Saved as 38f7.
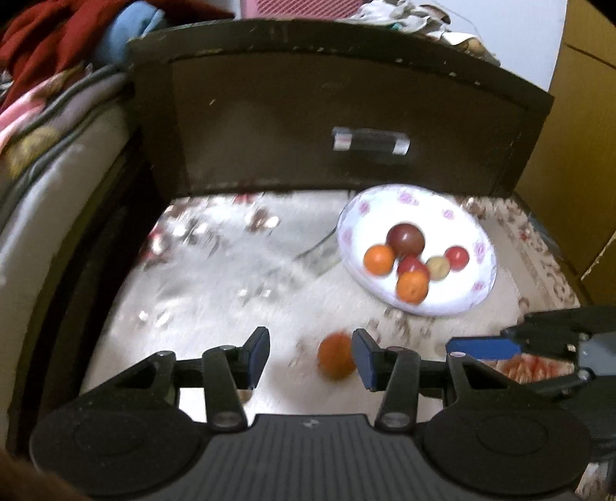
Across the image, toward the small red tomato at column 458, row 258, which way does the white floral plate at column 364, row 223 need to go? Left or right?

right

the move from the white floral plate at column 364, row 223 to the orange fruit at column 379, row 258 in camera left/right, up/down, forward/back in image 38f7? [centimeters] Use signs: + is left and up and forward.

-0.4, -4.1, -5.4

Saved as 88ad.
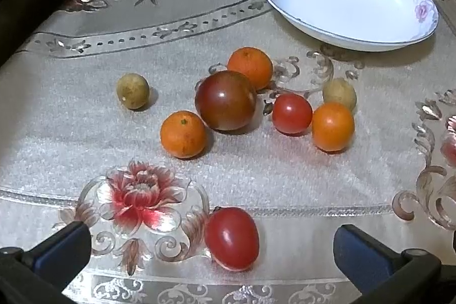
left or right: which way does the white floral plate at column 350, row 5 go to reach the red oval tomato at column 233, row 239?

left

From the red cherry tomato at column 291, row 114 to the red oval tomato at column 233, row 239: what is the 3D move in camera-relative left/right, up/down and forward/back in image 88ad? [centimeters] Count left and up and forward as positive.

+4.3, -6.9, -5.9

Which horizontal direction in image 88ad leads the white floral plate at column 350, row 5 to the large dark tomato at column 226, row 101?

left

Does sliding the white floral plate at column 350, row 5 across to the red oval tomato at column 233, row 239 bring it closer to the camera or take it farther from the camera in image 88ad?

closer

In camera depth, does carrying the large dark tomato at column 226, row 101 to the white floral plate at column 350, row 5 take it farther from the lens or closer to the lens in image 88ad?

farther

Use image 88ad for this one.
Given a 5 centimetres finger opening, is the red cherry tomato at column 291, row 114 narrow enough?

yep

